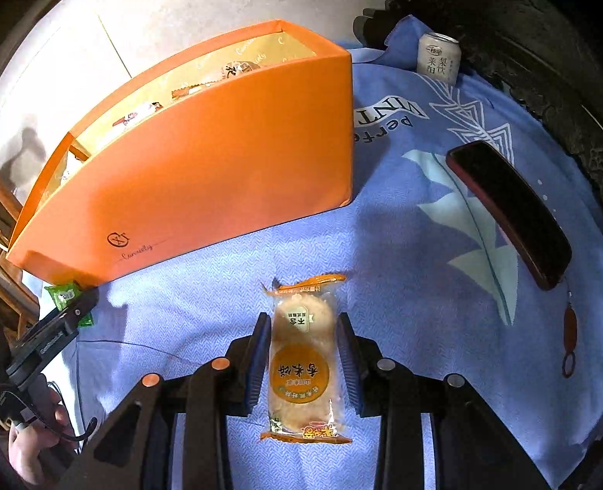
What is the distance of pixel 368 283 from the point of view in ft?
0.490

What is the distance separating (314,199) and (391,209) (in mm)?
60

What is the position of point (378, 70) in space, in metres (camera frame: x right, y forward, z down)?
(0.101, 0.246, -0.239)

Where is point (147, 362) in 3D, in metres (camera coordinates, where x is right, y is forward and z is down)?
(-0.125, 0.145, 0.092)

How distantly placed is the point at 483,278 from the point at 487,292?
0.033ft

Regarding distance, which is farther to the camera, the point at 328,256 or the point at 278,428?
the point at 328,256

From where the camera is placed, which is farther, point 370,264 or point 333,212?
point 333,212

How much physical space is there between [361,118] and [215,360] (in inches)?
10.27

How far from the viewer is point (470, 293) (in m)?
0.129

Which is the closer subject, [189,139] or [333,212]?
[189,139]

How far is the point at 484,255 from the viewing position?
0.453 feet

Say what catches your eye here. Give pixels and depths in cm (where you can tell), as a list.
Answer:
- orange box [195, 158]: 10.8 cm
- rice cracker packet [303, 363]: 10.6 cm
- dark glasses case [508, 212]
- drink can [438, 54]

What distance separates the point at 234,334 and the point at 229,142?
118 mm

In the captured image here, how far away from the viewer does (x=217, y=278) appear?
16.9 centimetres

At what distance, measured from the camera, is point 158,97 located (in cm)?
22.5

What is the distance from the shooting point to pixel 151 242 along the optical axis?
15.4cm

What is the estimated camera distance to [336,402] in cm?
9.8

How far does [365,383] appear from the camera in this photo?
6.7 cm
